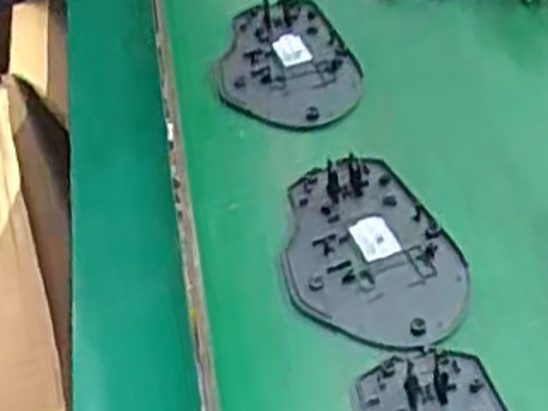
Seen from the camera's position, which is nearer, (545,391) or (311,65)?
(545,391)

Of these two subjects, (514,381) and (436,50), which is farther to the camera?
(436,50)

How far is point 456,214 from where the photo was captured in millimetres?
450

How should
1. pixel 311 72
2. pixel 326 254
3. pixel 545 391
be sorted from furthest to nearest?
pixel 311 72 > pixel 326 254 > pixel 545 391

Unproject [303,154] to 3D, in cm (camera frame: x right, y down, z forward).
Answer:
(1.4, -2.5, 48.0)

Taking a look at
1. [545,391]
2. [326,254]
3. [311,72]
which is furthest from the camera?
[311,72]

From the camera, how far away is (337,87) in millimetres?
527

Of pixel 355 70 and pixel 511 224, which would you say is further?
pixel 355 70

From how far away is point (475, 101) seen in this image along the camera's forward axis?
1.751 feet

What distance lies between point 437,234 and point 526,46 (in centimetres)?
17.8

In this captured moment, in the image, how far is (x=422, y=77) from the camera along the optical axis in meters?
0.54

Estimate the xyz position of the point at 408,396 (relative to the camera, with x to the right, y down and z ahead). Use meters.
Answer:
(0.052, 0.074, 0.376)

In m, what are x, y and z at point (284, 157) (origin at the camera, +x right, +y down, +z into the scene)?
(0.005, -0.024, 0.480)

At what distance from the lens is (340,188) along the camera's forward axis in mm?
460

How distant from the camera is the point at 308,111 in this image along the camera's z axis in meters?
0.51

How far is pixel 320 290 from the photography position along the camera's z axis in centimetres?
41.8

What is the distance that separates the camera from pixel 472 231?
0.44m

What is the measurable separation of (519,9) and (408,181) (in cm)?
17.2

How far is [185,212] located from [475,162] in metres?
0.15

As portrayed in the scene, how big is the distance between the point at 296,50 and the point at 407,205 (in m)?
0.13

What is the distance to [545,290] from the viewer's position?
0.41 m

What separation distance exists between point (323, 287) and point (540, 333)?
0.09 meters

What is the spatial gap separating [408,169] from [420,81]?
0.09 meters
